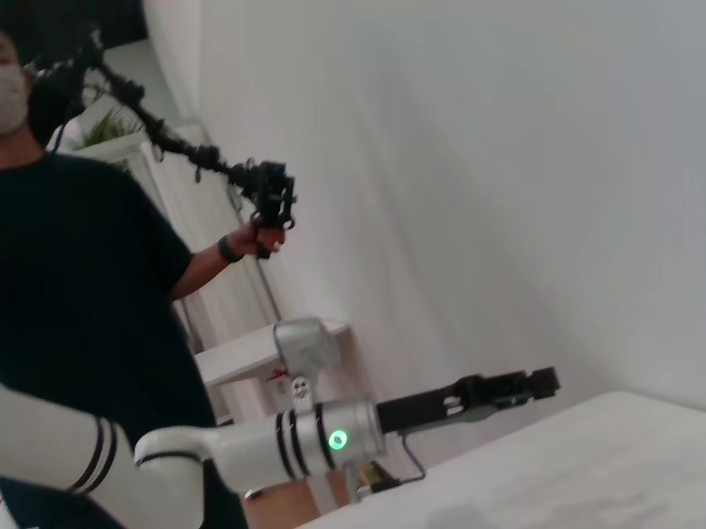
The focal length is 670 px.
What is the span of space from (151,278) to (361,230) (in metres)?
0.505

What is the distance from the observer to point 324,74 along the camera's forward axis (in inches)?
56.67

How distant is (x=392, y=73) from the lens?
1146mm

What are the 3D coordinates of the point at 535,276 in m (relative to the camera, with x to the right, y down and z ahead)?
(0.247, 0.014, 0.945)

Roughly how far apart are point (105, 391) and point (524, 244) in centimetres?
73.8

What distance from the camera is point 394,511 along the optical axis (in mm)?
745

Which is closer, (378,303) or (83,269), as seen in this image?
(83,269)

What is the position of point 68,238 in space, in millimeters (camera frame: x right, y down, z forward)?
(-494, -47, 1143)

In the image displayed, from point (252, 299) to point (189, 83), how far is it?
1.073 metres

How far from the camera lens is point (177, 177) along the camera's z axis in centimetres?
341.2

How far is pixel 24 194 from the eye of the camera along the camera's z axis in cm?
111.6

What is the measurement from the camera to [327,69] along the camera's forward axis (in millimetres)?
1425

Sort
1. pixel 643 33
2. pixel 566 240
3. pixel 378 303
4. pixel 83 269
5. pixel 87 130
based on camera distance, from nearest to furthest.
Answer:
pixel 643 33, pixel 566 240, pixel 83 269, pixel 378 303, pixel 87 130

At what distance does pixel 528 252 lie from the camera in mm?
941

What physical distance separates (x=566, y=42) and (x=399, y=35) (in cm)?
39.5

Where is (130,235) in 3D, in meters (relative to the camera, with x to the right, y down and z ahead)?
(-0.424, -0.057, 1.241)

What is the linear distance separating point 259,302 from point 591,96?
275.0 cm

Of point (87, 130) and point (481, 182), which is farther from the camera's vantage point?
point (87, 130)

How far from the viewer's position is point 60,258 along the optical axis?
112.6 centimetres

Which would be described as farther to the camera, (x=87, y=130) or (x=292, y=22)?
(x=87, y=130)

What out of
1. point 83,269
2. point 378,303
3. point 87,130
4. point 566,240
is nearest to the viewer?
point 566,240

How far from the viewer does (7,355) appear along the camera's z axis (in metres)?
1.066

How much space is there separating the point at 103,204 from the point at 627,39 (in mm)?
918
